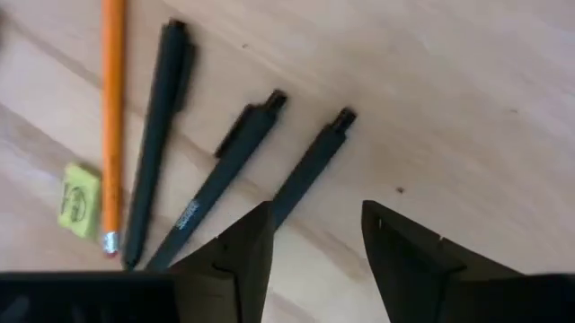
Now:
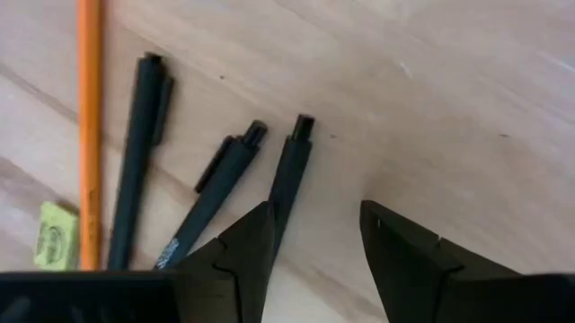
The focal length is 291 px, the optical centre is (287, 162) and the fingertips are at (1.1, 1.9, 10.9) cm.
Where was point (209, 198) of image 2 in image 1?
[228, 165]
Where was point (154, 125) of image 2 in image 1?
[177, 91]
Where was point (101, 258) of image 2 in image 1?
[122, 220]
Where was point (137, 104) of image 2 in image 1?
[161, 70]
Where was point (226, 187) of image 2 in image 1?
[244, 155]
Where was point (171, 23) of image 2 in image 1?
out of view
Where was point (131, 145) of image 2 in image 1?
[155, 111]
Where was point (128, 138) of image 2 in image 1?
[150, 104]
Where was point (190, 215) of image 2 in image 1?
[210, 180]
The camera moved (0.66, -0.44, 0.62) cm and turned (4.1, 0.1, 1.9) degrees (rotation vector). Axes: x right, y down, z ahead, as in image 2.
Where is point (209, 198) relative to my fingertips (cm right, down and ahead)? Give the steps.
Match in image 1: (228, 165)
Lens distortion: small
Without the rotation = (228, 165) rotated by (-4.1, -0.1, -1.9) degrees = (228, 188)
Parallax in x = 228 - 209 = 19 px
Pixels from centre = 228 - 287 = -59 px
Depth = (focal length * move right - pixels from centre * move ahead) / parallax = (291 * 0.66 - (-59) * 0.62) / 19 = (192.06 - (-36.58)) / 19 = 228.64 / 19 = 12.0 cm
Right of the camera = (x - centre x) * depth / focal length = (209 - 287) * 12.0 / 291 = -3.2 cm
Down from the camera = (y - centre y) * depth / focal length = (198 - 162) * 12.0 / 291 = 1.5 cm
From the fingertips = (right, down, depth) - fingertips = (-3.2, 1.5, 12.0) - (1.1, 1.9, 10.9) = (-4.3, -0.4, 1.1) cm
Is that point where the fingertips would close? maybe
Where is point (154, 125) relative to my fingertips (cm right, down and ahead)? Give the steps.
Match in image 1: (177, 91)
Lens distortion: small
Without the rotation = (177, 91) rotated by (-4.1, -0.1, -1.9) degrees = (176, 116)
Parallax in x = 176 - 154 = 22 px
Pixels from centre = 176 - 287 = -111 px
Depth = (focal length * move right - pixels from centre * move ahead) / parallax = (291 * 0.66 - (-111) * 0.62) / 22 = (192.06 - (-68.82)) / 22 = 260.88 / 22 = 11.9 cm
Right of the camera = (x - centre x) * depth / focal length = (154 - 287) * 11.9 / 291 = -5.4 cm
Down from the camera = (y - centre y) * depth / focal length = (125 - 162) * 11.9 / 291 = -1.5 cm
From the fingertips = (right, down, depth) - fingertips = (-5.4, -1.5, 11.9) - (1.1, 1.9, 10.9) = (-6.5, -3.4, 1.0) cm
Is that point where the fingertips would close? no
